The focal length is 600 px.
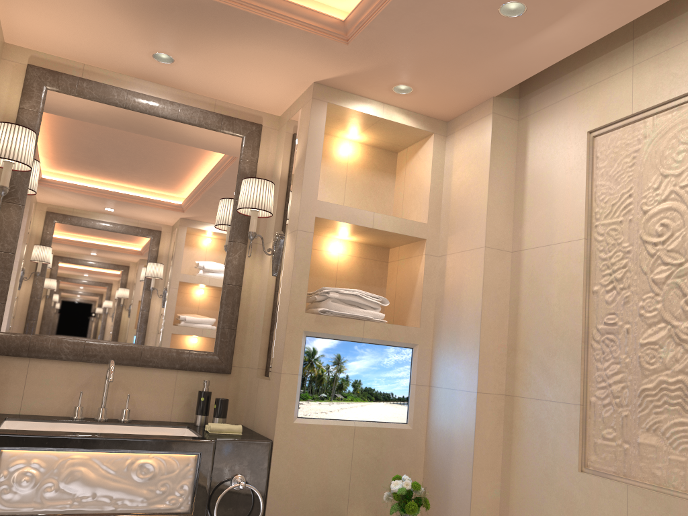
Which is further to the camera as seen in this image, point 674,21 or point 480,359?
point 480,359

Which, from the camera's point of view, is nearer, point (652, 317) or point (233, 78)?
point (652, 317)

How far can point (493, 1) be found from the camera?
208cm

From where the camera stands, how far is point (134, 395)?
9.13 ft

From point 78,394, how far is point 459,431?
5.61ft

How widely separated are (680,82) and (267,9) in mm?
1525

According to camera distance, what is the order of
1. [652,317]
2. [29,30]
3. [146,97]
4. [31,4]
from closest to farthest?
[652,317], [31,4], [29,30], [146,97]

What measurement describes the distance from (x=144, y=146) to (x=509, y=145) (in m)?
1.76

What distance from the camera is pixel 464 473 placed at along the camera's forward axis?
2544 millimetres

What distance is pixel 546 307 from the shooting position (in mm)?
2470

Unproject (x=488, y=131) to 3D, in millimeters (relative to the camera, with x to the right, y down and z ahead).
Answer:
(674, -592, 2785)

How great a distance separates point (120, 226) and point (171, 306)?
45 cm

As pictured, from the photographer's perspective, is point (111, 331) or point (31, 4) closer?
point (31, 4)

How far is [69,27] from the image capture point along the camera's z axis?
100 inches

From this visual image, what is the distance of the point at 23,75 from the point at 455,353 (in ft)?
7.76

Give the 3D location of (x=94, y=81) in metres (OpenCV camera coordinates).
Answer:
(-1.19, -0.84, 2.84)

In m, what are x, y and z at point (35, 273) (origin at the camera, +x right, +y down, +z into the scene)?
(-1.37, 0.07, 2.65)

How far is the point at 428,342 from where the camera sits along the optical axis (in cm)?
292

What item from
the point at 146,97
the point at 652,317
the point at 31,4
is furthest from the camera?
the point at 146,97

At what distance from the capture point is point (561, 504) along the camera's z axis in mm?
2239

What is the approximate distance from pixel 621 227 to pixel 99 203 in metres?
2.26

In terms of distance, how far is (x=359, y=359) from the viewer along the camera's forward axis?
277 centimetres

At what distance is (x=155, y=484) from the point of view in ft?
7.54
